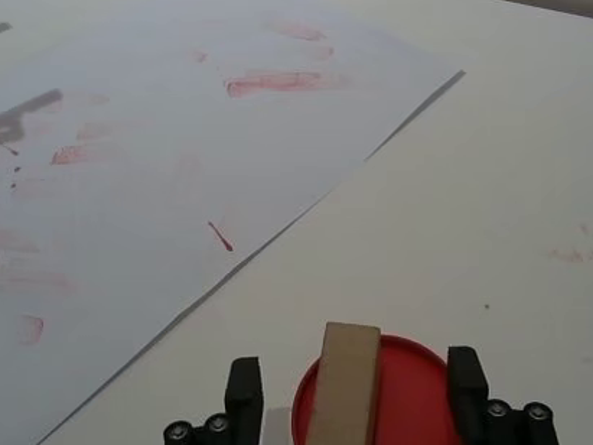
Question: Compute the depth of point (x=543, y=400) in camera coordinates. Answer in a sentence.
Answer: As far as I can tell, point (x=543, y=400) is 206 millimeters from the camera.

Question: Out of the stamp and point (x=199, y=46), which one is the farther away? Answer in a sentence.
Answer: Of the pair the stamp and point (x=199, y=46), the one farther out is point (x=199, y=46).

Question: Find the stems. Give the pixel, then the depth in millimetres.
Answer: I'd need a view that shows the stems, and this one doesn't.

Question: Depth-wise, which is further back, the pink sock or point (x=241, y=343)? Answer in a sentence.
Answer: I can't find the pink sock in this picture.

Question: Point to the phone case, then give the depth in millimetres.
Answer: I don't see a phone case.

